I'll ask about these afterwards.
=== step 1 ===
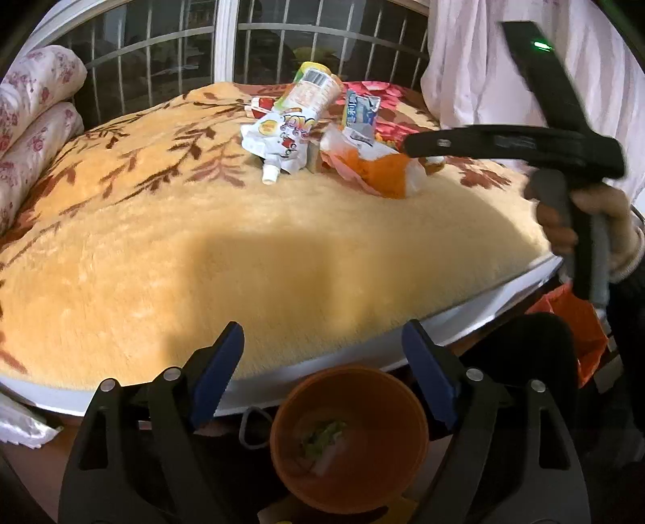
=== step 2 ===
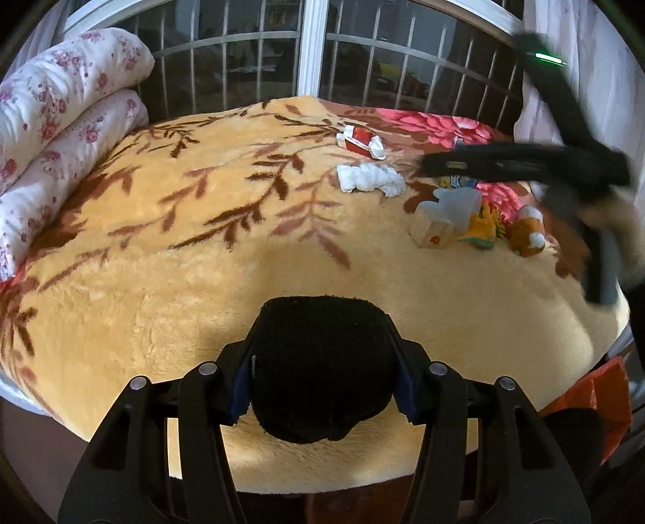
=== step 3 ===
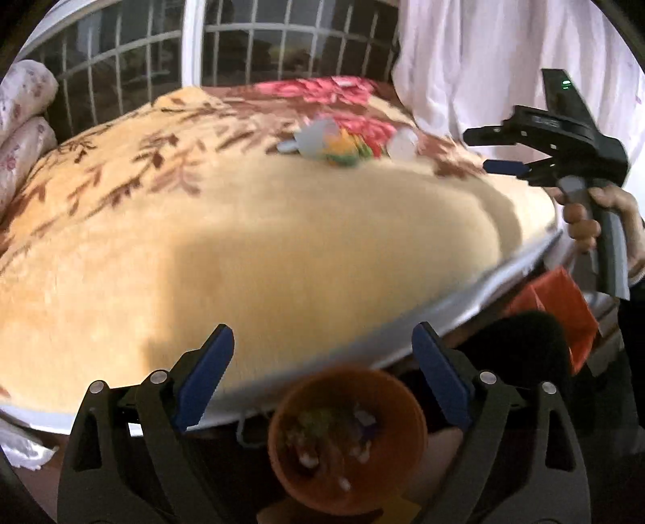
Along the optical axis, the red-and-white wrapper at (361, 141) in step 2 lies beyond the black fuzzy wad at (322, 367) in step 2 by 27.3 cm.
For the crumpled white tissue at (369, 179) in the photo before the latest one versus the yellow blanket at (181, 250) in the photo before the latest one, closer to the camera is the yellow blanket.
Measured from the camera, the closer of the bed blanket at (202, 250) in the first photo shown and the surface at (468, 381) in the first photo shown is the surface at (468, 381) in the first photo shown.
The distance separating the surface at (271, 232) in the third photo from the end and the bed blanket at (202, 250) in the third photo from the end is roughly 5.0 cm.
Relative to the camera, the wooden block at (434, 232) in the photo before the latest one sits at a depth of 23.6 cm.
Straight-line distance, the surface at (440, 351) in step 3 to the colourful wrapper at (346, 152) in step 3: 27.6 cm.
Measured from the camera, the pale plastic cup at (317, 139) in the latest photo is 28.6 cm away.
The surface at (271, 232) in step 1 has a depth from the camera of 17.2 cm.
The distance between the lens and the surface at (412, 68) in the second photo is 56.1 cm.
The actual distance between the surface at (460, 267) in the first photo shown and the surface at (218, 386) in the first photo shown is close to 19.5 cm.
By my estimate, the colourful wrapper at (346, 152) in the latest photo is 29.6 cm from the camera.
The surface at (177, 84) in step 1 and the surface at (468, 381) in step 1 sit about 92.2 cm from each other.
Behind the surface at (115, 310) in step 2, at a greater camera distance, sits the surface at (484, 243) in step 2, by 11.5 cm.
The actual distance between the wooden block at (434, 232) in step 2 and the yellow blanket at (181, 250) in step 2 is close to 24.3 cm.
